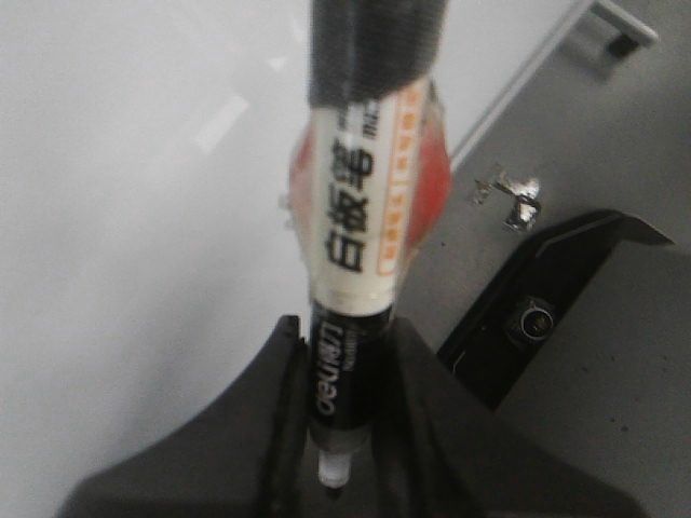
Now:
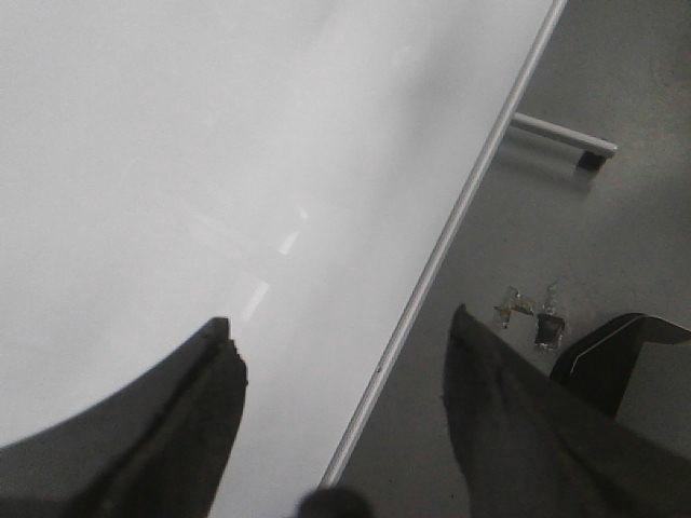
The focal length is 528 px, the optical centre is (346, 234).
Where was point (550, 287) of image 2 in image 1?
[537, 170]
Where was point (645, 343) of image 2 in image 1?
[622, 241]
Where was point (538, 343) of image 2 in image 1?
[509, 224]
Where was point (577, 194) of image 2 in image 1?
[595, 78]
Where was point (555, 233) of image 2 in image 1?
[560, 115]
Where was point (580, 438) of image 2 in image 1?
on the gripper
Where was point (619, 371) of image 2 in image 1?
[585, 265]
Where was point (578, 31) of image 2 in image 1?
out of view
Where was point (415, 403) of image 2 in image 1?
hidden
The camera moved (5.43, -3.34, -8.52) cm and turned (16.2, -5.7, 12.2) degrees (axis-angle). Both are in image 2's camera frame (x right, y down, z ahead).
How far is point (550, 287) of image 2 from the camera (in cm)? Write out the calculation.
Same point in image 1: (537, 170)
Lens distortion: small
With the camera's turn undone = (537, 170) rotated by (-16.2, 5.7, -12.2) degrees = (595, 273)
Parallax in x = 595 − 550 = 45 px
Pixels from centre = 595 − 346 = 249 px
Depth = (focal length × move right − pixels from centre × move ahead) ÷ parallax = (528 × 5.43 − 249 × (-8.52)) ÷ 45 = (2867.04 − (-2121.48)) ÷ 45 = 4988.52 ÷ 45 = 110.9 cm
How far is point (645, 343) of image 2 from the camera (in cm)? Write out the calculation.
Same point in image 1: (622, 241)
Lens distortion: small
With the camera's turn undone = (622, 241) rotated by (-16.2, 5.7, -12.2) degrees = (714, 327)
Parallax in x = 714 − 645 = 69 px
Pixels from centre = 714 − 346 = 368 px
Depth = (focal length × move right − pixels from centre × move ahead) ÷ parallax = (528 × 5.43 − 368 × (-8.52)) ÷ 69 = (2867.04 − (-3135.36)) ÷ 69 = 6002.4 ÷ 69 = 87.0 cm
